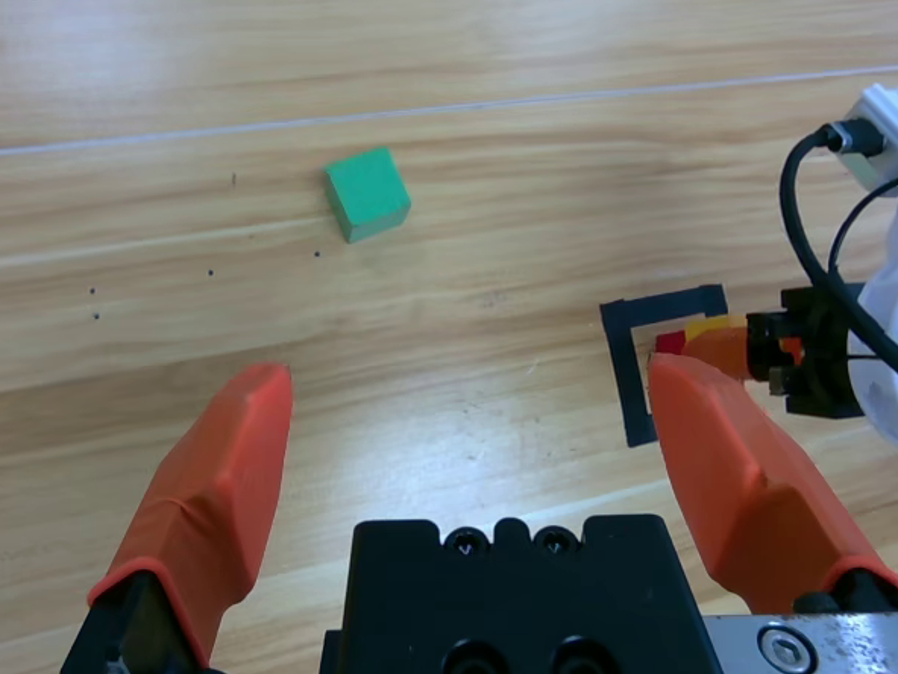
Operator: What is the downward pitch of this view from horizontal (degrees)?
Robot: 76
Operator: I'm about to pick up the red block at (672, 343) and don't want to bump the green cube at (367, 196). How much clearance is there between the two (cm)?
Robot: 20.0
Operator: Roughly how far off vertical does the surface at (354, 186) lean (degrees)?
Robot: 89
